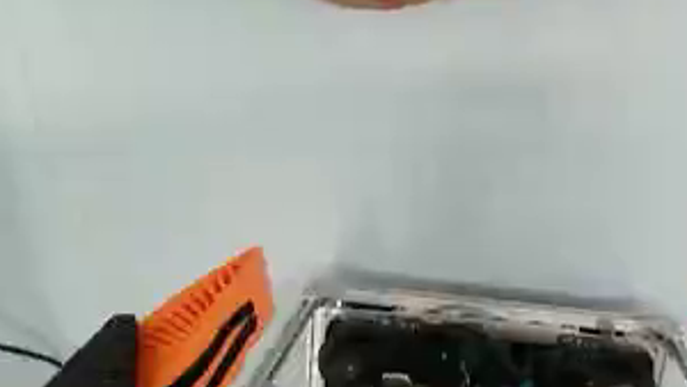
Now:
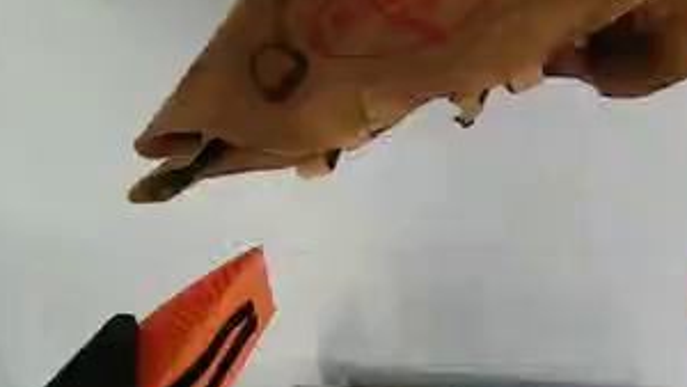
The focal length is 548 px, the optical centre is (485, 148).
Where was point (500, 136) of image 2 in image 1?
[508, 47]
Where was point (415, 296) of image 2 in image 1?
[427, 200]
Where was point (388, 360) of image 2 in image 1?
[399, 266]
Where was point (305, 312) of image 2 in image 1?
[327, 214]
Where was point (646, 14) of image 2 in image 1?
out of view
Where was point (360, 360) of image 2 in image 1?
[373, 265]
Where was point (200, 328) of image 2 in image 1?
on the gripper
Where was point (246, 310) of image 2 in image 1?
on the gripper
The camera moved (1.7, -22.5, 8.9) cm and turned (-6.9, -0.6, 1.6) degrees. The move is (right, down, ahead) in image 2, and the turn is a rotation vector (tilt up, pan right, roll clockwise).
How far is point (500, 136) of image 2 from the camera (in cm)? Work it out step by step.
Same point in image 1: (508, 47)
Lens distortion: small
Without the rotation = (508, 47) rotated by (6.9, 0.6, -1.6) degrees = (511, -24)
Disparity in y = -24 − 136 = -160 px
Pixels from centre = -24 − 148 = -172 px
Depth = (focal length × move down − pixels from centre × move ahead) ÷ disparity = (548 × (-22.5) − (-172) × 8.9) ÷ (-160) = (-12330 − (-1530.8)) ÷ (-160) = -10799.2 ÷ (-160) = 67.5 cm
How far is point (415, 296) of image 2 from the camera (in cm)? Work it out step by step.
Same point in image 1: (427, 200)
Lens distortion: small
Without the rotation = (427, 200) rotated by (6.9, 0.6, -1.6) degrees = (434, 135)
Disparity in y = 135 − 296 = -161 px
Pixels from centre = 135 − 148 = -13 px
Depth = (focal length × move down − pixels from centre × move ahead) ÷ disparity = (548 × (-22.5) − (-13) × 8.9) ÷ (-161) = (-12330 − (-115.7)) ÷ (-161) = -12214.3 ÷ (-161) = 75.9 cm
